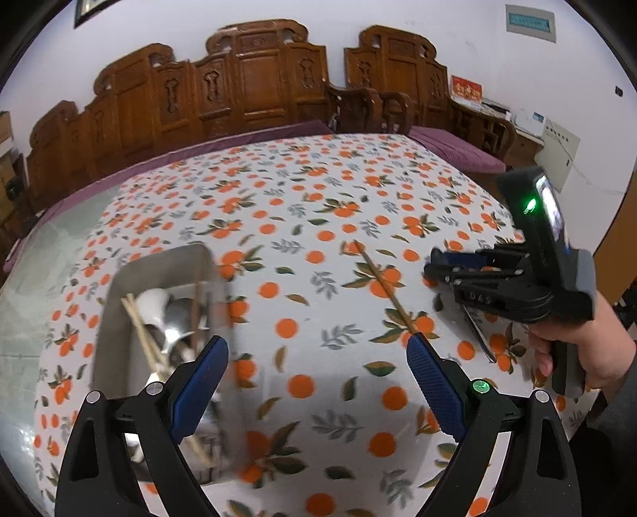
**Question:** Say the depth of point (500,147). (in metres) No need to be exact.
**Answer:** 0.89 metres

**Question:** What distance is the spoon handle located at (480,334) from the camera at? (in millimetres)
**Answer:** 205 millimetres

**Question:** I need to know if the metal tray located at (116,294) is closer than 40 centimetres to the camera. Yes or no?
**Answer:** Yes

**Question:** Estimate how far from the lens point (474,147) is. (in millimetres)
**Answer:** 953 millimetres

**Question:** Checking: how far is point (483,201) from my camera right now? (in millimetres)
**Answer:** 388 millimetres

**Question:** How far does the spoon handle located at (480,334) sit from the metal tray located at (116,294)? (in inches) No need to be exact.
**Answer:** 15 inches

